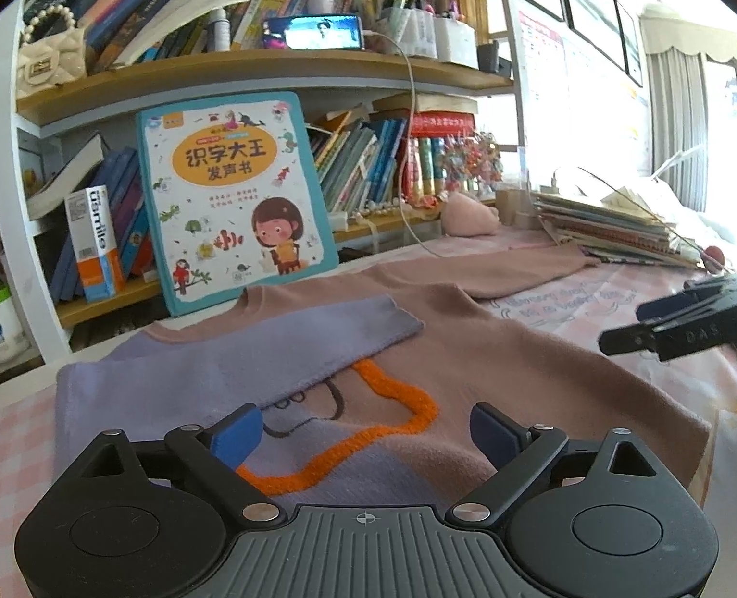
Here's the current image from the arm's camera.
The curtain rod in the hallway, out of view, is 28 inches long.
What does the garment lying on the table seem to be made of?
Soft, fuzzy fabric
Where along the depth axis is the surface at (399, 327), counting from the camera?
0.295 metres
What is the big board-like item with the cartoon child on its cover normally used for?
Helping children learn Chinese characters
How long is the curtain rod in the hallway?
The curtain rod in the hallway is 28 inches long.
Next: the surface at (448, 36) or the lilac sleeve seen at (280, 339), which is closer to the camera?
the lilac sleeve seen at (280, 339)
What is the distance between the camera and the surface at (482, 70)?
0.612 metres
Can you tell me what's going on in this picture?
A black gripper with blue pads is in front of a mauve and brown garment with orange trim spread on a table, with shelves full of books and a colourful Chinese children's book behind it.
